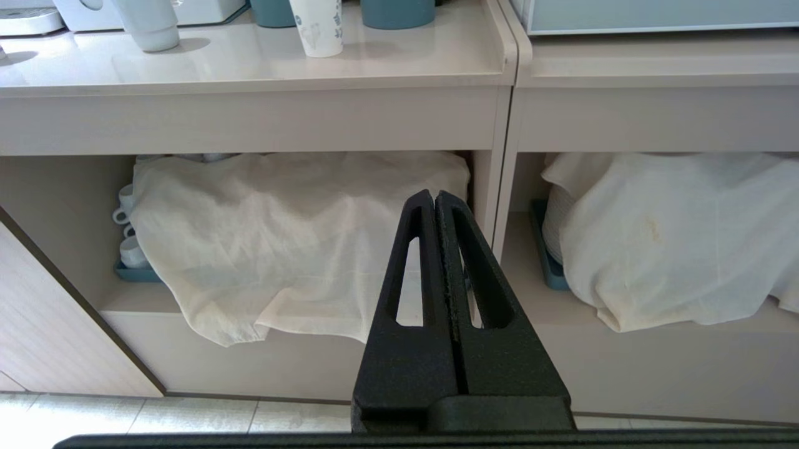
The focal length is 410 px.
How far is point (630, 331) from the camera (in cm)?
77.0
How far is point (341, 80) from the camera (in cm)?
48.8
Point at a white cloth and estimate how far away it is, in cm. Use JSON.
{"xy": [267, 228], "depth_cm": 79.7}
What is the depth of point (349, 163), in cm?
86.9
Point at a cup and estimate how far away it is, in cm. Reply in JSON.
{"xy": [328, 28], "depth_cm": 52.2}
